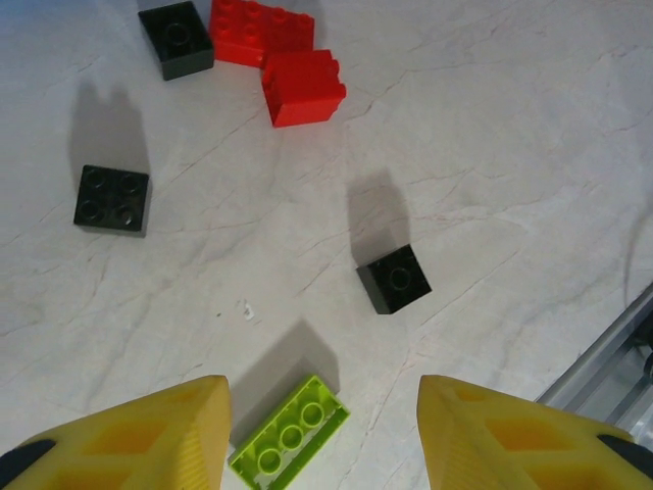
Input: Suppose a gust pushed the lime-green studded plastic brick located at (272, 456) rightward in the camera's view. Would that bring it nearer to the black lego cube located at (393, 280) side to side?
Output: yes
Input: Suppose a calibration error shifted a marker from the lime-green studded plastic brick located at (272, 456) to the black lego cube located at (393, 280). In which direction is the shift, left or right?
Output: right
